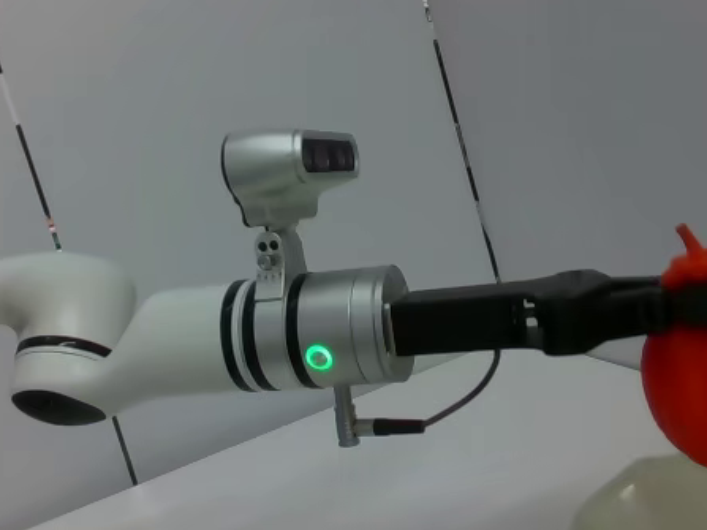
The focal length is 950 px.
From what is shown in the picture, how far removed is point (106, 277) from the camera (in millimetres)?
579

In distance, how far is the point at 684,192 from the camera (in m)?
0.71

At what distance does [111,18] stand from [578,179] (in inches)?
17.25

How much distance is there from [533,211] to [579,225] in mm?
68

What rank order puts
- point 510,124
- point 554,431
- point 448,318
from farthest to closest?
point 510,124
point 554,431
point 448,318

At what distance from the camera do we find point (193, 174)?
89.8 cm

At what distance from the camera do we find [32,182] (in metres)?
0.86

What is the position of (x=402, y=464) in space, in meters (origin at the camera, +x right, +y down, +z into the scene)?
(0.039, 0.159, 0.774)

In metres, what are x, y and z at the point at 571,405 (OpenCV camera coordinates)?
(0.177, 0.114, 0.796)

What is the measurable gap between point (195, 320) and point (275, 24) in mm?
457

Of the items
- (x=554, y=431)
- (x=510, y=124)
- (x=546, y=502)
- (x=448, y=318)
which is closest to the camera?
(x=448, y=318)

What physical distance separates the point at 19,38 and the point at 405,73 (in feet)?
1.20

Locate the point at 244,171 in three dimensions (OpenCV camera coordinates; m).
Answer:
(-0.056, -0.048, 0.492)

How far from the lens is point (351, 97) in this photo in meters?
0.93

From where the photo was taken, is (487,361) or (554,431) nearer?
(554,431)

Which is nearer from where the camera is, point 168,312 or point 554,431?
point 168,312

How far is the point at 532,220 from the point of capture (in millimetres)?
905

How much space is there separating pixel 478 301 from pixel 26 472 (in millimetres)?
583

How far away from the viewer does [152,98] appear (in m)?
0.88

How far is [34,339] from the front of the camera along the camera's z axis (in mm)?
553

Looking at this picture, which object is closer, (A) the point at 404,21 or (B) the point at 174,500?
(B) the point at 174,500

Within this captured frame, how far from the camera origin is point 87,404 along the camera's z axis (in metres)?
0.55

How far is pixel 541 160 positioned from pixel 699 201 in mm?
187
